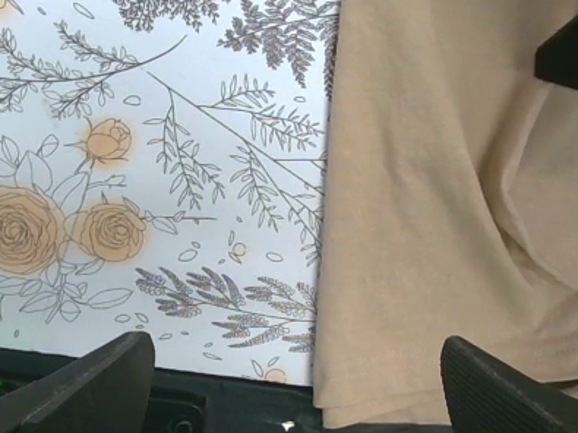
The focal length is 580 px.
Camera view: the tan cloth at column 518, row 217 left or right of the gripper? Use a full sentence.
The lateral correction needed for the tan cloth is to the right.

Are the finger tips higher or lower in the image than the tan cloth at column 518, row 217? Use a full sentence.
In the image, the finger tips appear lower than the tan cloth at column 518, row 217.

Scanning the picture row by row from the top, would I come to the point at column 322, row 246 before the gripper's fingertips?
Yes.

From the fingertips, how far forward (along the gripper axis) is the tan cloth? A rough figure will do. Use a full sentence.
Projected onto the approach axis, the distance from the fingertips to the tan cloth comes to 0.12m.

